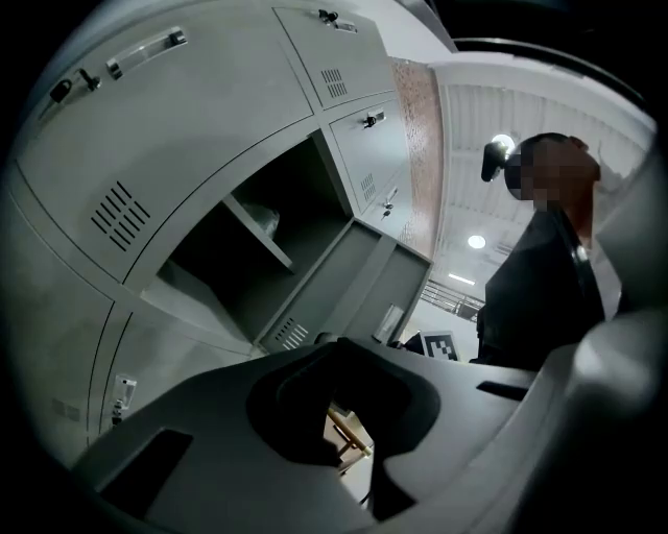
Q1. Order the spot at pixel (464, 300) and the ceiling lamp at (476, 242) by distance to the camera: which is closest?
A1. ceiling lamp at (476, 242)

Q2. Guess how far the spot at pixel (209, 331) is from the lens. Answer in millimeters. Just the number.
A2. 233

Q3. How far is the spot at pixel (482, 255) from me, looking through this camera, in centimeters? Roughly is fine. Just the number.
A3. 379

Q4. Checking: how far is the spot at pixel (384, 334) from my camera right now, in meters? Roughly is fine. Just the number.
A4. 0.33

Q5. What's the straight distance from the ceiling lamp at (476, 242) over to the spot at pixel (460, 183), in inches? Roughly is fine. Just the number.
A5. 66

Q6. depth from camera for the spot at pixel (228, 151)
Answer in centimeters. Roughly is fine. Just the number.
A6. 17

